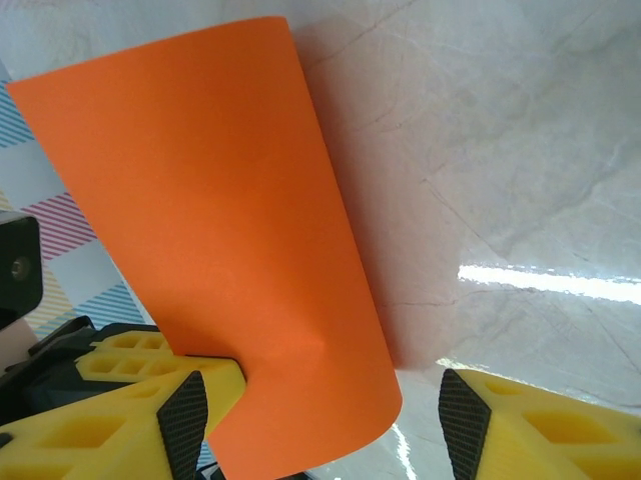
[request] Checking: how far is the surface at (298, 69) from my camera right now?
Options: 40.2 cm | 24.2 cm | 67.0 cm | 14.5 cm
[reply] 14.5 cm
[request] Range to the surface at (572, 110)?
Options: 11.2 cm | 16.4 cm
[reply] 11.2 cm
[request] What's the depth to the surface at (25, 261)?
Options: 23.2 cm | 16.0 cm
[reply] 16.0 cm
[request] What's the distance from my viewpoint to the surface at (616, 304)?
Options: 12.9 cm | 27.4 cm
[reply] 12.9 cm
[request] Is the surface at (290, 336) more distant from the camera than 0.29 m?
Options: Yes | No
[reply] No
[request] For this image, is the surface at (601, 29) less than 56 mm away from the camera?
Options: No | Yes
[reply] No
